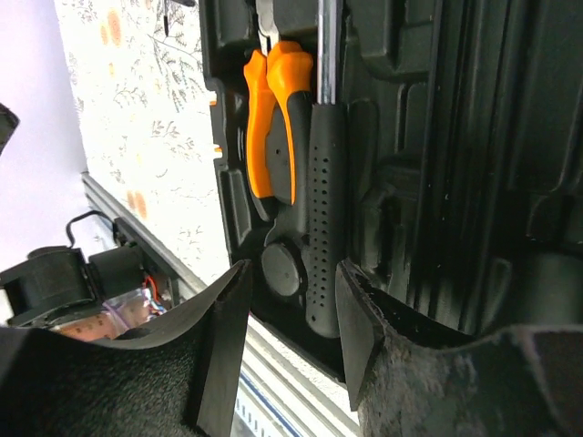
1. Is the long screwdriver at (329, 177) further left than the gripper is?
no
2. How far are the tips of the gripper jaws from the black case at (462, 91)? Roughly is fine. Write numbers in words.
three inches
